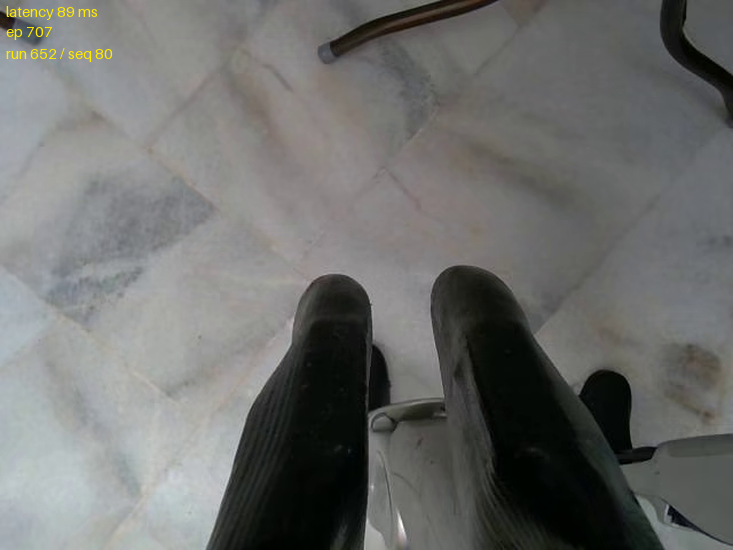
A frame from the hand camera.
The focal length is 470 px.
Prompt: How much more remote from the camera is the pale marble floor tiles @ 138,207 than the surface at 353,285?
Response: 0.537m

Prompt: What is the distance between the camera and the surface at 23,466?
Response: 0.615m

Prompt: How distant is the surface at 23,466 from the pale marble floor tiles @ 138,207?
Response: 0.376m

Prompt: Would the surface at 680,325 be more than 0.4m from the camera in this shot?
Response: yep

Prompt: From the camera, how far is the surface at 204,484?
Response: 0.620m

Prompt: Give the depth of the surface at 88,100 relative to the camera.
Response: 0.648m

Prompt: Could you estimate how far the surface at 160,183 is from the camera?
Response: 0.644m

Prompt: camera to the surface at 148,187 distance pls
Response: 0.644m

